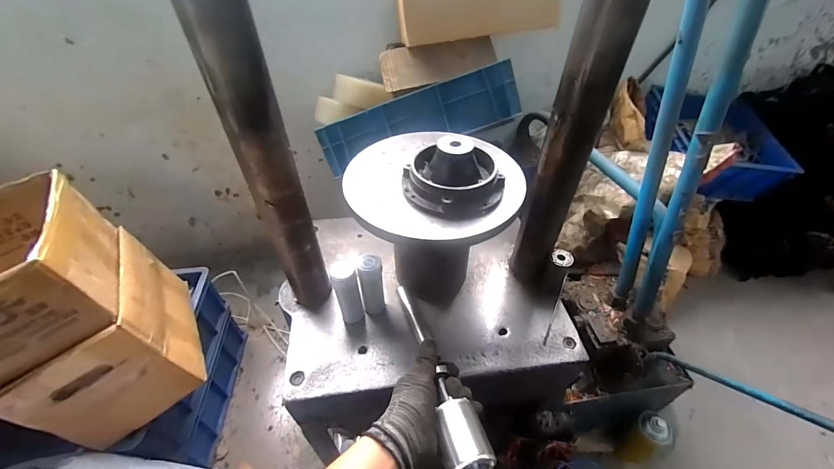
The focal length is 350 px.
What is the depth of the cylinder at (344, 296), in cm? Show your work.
Endpoints: (339, 260), (355, 323)
Physical size ≈ 10.3 cm
Size in the image = √((355 - 339)² + (323 - 260)²) = 65 px
Depth = focal length × physical size / size in the image = 350 × 10.3 / 65 = 55.5 cm
